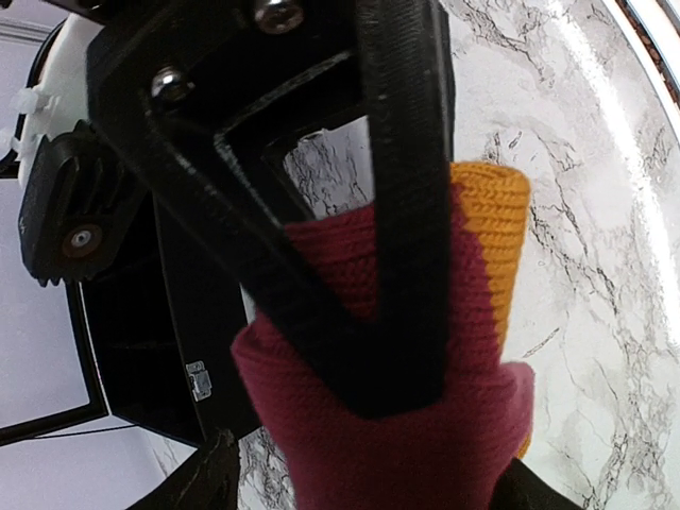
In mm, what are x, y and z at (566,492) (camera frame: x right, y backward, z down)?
(155, -184, 162)

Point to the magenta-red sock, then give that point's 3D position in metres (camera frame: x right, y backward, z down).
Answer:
(425, 446), at (0.013, -0.053, 0.031)

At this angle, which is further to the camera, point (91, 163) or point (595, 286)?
point (595, 286)

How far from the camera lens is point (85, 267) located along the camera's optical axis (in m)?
0.101

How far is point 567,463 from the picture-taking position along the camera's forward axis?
7.28 inches

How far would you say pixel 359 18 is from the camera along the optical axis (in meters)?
0.038

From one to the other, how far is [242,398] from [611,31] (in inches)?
15.55

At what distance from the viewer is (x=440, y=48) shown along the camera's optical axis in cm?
4.0

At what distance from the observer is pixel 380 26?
38mm

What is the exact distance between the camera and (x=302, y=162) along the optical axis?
27.3cm

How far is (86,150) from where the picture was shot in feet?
0.249

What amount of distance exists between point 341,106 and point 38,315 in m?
0.491

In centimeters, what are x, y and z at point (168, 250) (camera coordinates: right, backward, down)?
(-14.0, -25.8, -1.0)

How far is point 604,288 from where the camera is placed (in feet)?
0.565

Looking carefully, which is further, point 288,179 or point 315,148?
point 315,148

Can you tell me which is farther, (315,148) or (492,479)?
(315,148)

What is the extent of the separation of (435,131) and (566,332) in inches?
7.75

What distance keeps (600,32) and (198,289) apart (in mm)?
348
